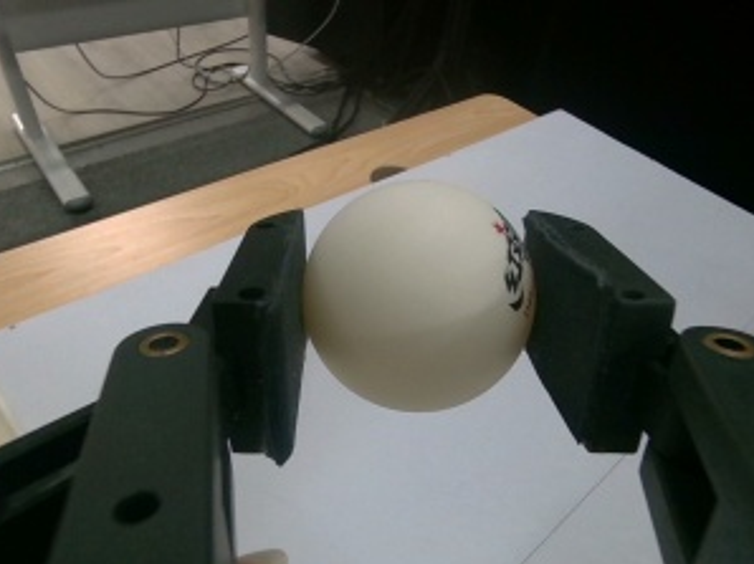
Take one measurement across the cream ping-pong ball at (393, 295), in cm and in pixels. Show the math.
Actual size: about 4.2 cm
Edges: (304, 295), (532, 295)
Size in pixels = 532 - 304 = 228 px
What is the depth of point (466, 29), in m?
1.53
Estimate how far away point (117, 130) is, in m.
1.78
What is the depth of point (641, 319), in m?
0.08
